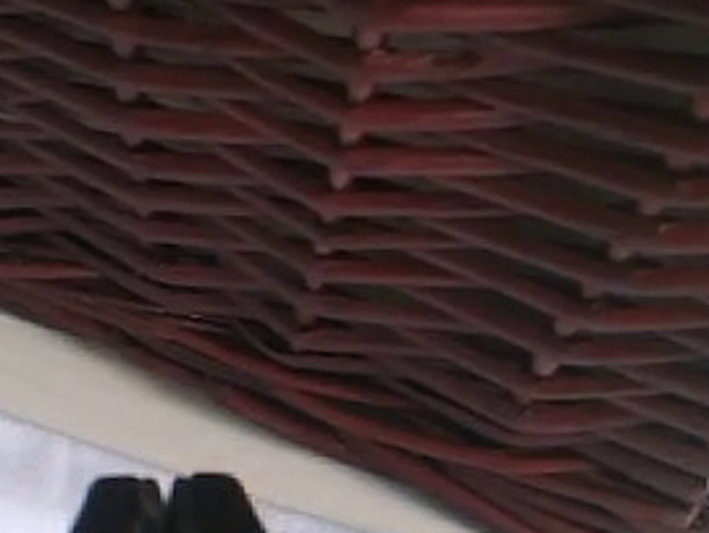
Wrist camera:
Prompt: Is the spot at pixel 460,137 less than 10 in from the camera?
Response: yes

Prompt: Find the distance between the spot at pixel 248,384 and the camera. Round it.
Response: about 30 cm

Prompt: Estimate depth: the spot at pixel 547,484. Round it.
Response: about 29 cm

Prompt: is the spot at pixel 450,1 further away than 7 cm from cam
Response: yes

